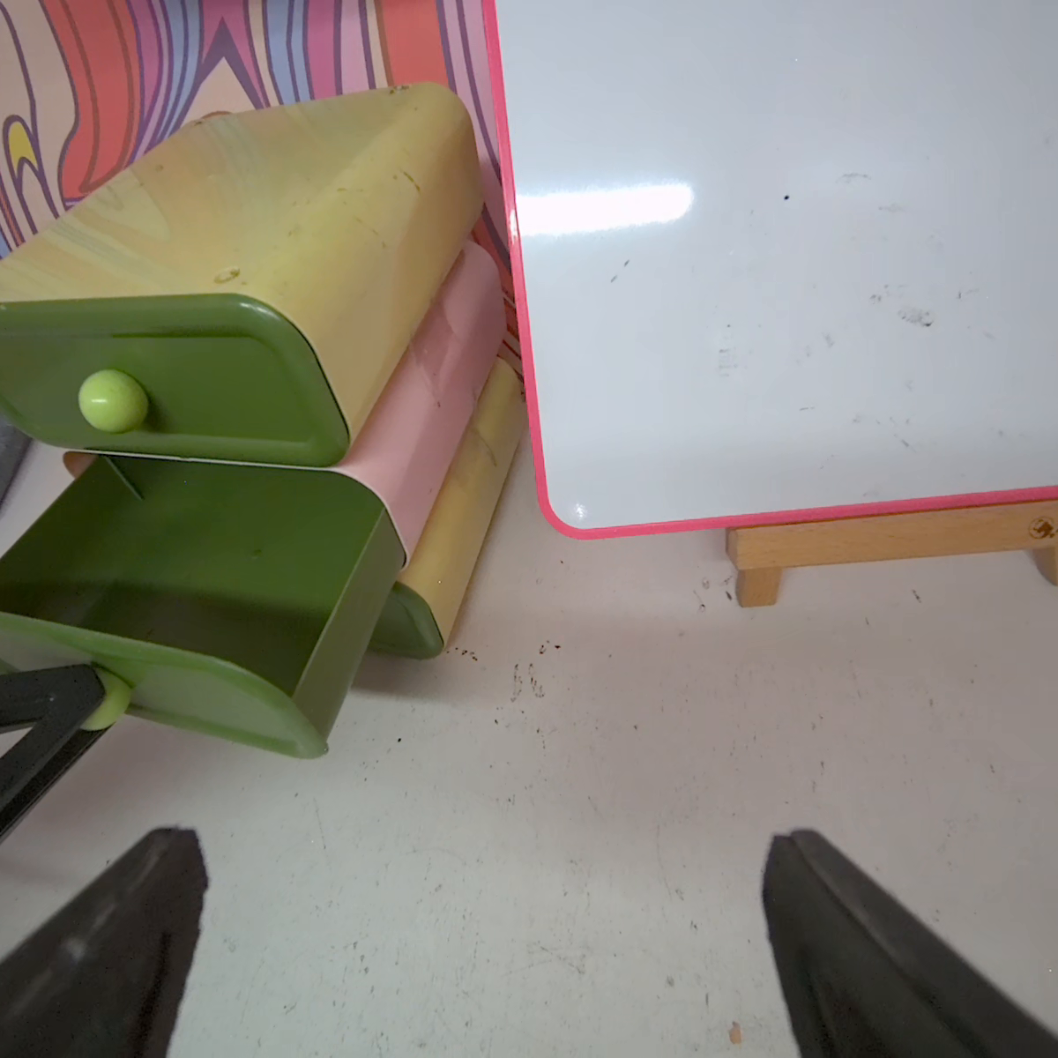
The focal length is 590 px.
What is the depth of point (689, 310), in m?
0.29
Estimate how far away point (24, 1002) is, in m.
0.06
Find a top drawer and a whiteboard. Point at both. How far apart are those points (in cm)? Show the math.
Top drawer: pixel (236, 280), depth ≈ 20.8 cm
Whiteboard: pixel (919, 255), depth ≈ 27.4 cm
Gap in the image plane ≈ 29.0 cm
Depth gap = 27.4 − 20.8 = 6.6 cm
Straight-line distance = √(gap in the image plane² + depth gap²) = √(29.0² + 6.6²) = 29.7 cm
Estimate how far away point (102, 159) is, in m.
0.48
